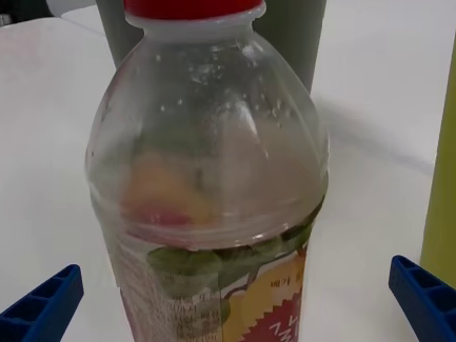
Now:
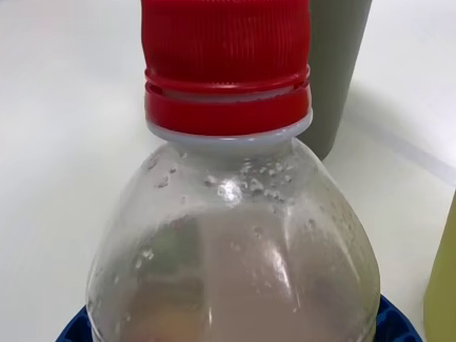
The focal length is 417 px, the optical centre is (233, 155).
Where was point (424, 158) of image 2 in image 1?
[394, 156]
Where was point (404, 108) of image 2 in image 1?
[367, 115]
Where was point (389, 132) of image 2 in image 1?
[355, 136]
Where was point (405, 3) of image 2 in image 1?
[354, 32]
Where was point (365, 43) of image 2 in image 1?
[321, 64]
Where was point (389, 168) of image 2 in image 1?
[360, 168]
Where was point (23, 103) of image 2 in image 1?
out of view
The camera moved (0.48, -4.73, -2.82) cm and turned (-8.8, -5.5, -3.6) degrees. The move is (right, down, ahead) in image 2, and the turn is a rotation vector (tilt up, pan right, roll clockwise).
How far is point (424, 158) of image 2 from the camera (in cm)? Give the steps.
In image 1: (394, 156)
Lens distortion: small
Corrected for the turn = (394, 156) rotated by (8.8, 5.5, 3.6) degrees = (446, 102)
Parallax in y = 102 - 158 = -56 px
Pixels from centre = 102 - 155 = -53 px
Depth = (focal length · move down - pixels from centre · move ahead) / parallax = (417 · (-4.73) - (-53) · (-2.82)) / (-56) = (-1972.41 - 149.46) / (-56) = -2121.87 / (-56) = 37.9 cm
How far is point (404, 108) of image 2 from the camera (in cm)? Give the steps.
In image 1: (367, 115)
Lens distortion: small
Corrected for the turn = (367, 115) rotated by (8.8, 5.5, 3.6) degrees = (421, 57)
Parallax in y = 57 - 108 = -51 px
Pixels from centre = 57 - 155 = -98 px
Depth = (focal length · move down - pixels from centre · move ahead) / parallax = (417 · (-4.73) - (-98) · (-2.82)) / (-51) = (-1972.41 - 276.36) / (-51) = -2248.77 / (-51) = 44.1 cm
